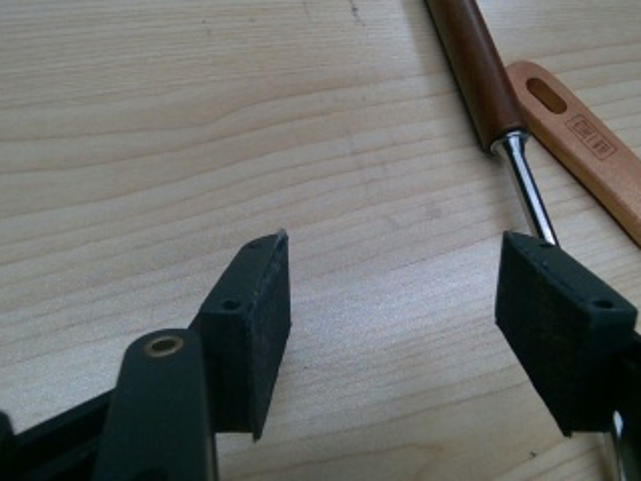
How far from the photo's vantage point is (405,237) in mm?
147

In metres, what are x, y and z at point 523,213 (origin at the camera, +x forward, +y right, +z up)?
(0.155, 0.075, 0.010)

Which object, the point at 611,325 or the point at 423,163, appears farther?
the point at 423,163

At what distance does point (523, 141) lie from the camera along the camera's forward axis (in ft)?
0.494

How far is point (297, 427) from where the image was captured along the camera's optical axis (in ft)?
0.396

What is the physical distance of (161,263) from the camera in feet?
0.450

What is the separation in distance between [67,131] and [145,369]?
12.3 centimetres

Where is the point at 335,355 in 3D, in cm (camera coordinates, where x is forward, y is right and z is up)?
(13.0, 0.5, -3.4)

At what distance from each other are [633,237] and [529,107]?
0.205 feet

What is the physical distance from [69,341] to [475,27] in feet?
0.592

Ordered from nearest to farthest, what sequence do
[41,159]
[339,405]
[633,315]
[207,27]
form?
[633,315] → [339,405] → [41,159] → [207,27]

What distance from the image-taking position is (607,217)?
0.156m

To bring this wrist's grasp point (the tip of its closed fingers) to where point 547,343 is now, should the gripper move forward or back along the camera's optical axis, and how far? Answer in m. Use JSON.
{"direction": "back", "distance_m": 0.035}

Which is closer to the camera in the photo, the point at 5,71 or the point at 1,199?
the point at 1,199

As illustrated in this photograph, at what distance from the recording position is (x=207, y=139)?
0.515 ft

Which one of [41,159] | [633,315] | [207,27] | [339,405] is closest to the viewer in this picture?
[633,315]

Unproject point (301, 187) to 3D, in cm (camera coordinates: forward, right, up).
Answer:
(15.2, -0.6, 1.8)

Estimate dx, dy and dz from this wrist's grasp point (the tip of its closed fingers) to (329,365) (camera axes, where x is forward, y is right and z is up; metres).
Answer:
(0.016, -0.014, -0.029)

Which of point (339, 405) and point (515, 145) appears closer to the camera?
point (339, 405)

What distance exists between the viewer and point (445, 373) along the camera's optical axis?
129 mm

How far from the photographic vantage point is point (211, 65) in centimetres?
17.1

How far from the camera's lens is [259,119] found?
0.532 feet

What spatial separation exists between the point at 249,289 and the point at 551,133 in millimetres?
141

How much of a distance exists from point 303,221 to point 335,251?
0.015 m

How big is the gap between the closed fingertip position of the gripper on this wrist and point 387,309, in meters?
0.028

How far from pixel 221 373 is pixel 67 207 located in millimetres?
101

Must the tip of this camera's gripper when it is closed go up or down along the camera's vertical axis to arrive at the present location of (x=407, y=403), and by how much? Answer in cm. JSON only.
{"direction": "down", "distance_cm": 4.0}
